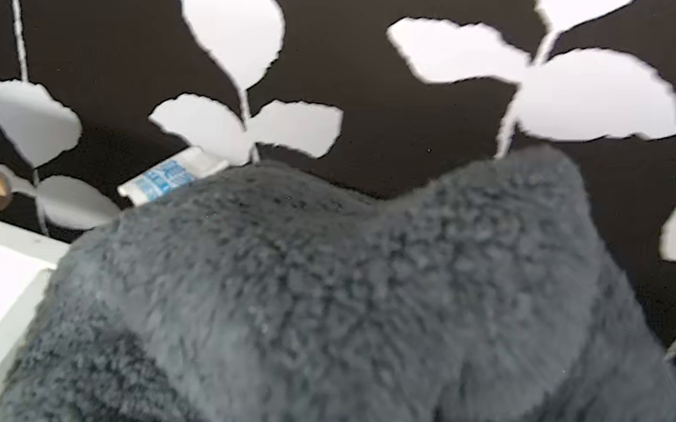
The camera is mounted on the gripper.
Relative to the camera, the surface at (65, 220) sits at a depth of 62.6 cm.
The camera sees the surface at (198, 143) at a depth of 50.7 cm.
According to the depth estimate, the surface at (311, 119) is 45.9 cm from the camera.
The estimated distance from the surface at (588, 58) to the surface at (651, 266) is 18.2 cm.
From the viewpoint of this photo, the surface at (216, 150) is 50.7 cm away.
